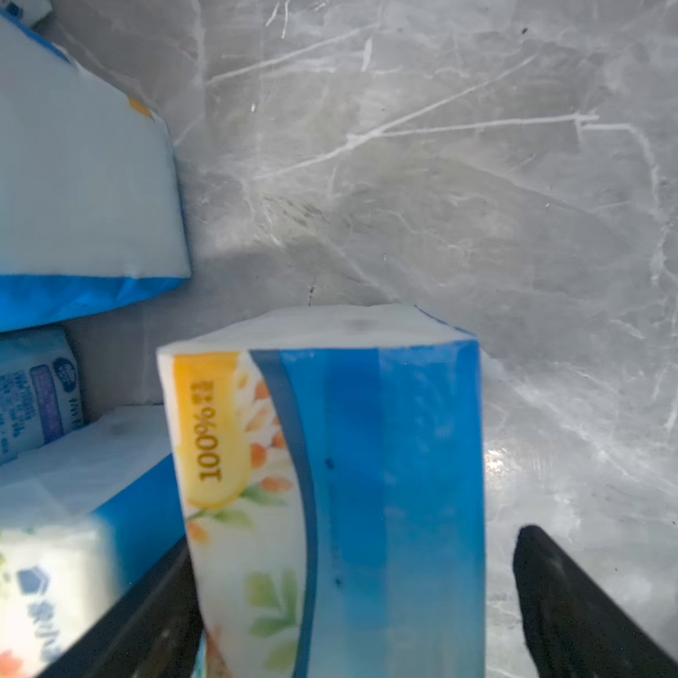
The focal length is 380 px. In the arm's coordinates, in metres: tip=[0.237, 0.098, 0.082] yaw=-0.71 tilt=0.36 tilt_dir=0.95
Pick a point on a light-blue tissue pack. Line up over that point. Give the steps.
Light-blue tissue pack: pixel (10, 210)
Going straight down, the gripper lands at: (369, 549)
Gap right in the picture ≈ -0.074 m
Gap up in the picture ≈ 0.076 m
Picture right, in the arm's axes = (cos(yaw), sin(yaw)) = (cos(-0.71), sin(-0.71)) = (0.758, -0.652)
Picture up, in the arm's axes = (-sin(yaw), cos(yaw)) = (0.652, 0.758)
Move = gap right · picture right + gap up · picture up = -0.074 · (0.758, -0.652) + 0.076 · (0.652, 0.758) = (-0.007, 0.106) m
New position = tip + move = (0.237, 0.098) + (-0.007, 0.106) = (0.230, 0.204) m
Distance to move = √((-0.007)² + 0.106²) = 0.106 m
Lined up before moving (within 0.02 m)? 0.106 ≥ 0.02, so no
